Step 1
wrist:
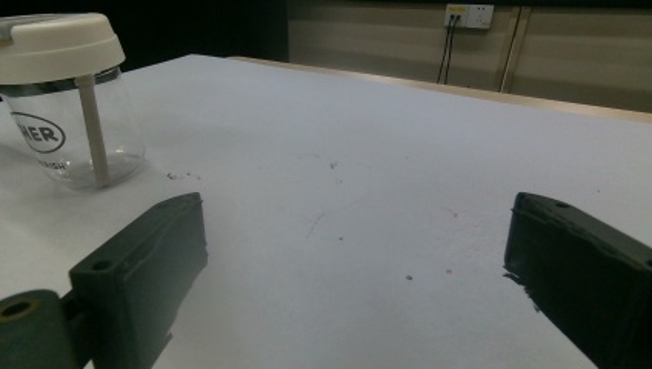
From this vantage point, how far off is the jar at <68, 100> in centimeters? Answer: 21.7 centimeters or so.
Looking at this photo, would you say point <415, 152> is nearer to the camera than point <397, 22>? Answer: Yes
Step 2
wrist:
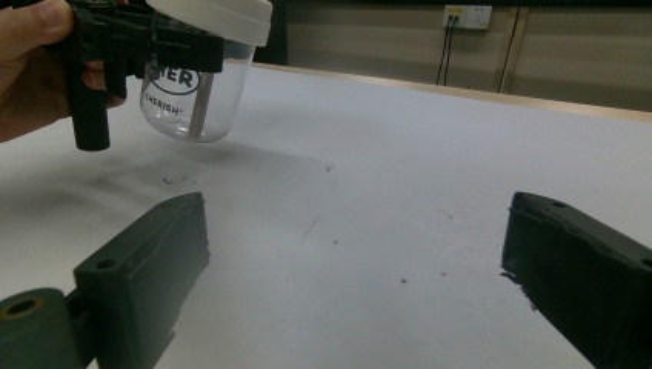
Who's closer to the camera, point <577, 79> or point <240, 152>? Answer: That would be point <240, 152>.
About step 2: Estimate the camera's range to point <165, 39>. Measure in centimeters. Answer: Estimated at 20.5 centimeters.
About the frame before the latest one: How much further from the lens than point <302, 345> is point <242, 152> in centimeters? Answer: Depth difference is 15.6 centimeters.
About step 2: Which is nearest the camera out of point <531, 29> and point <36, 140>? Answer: Point <36, 140>, I think.
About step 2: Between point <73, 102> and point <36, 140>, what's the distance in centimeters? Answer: The distance is about 16.2 centimeters.
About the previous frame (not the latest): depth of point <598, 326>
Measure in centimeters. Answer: 6.1 centimeters, roughly.
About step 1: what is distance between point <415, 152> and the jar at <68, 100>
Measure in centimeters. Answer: That's roughly 26.2 centimeters.
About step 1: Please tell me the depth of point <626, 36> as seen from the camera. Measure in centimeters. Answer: 112.9 centimeters from the camera.
